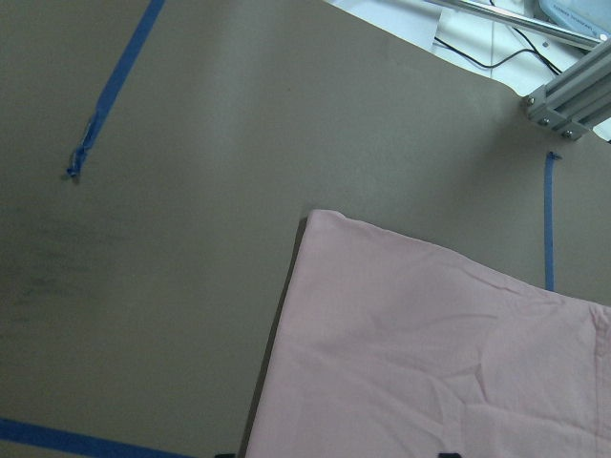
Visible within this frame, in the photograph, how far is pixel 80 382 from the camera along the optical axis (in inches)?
9.90

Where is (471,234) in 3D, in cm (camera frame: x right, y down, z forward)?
(14.5, 0.2, 39.0)

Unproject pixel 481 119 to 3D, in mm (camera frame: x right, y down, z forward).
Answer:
(175, -112, 443)

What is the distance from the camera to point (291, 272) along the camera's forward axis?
0.320 metres

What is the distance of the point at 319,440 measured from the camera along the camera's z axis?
28.4 centimetres

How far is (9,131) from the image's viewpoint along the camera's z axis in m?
0.283

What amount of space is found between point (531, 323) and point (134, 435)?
0.319m

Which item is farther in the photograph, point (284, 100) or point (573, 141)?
point (573, 141)

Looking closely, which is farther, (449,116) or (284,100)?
(449,116)

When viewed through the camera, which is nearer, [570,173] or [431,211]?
[431,211]

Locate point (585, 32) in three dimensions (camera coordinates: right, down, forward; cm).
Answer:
(44.5, -31.6, 70.2)

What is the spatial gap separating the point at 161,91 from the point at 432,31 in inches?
17.08

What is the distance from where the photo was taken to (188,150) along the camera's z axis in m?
0.322

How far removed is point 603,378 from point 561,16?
0.586 metres

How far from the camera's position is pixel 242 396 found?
11.01 inches

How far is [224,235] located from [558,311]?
0.993 ft

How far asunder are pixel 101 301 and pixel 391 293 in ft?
0.666

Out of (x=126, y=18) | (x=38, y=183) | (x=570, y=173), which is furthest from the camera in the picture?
(x=570, y=173)

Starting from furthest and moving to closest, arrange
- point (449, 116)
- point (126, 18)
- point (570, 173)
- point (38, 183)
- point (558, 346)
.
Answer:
1. point (570, 173)
2. point (449, 116)
3. point (558, 346)
4. point (126, 18)
5. point (38, 183)

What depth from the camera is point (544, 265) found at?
0.408 meters

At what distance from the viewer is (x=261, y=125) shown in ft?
1.151

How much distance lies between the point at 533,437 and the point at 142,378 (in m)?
0.294

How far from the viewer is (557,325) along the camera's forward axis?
389mm
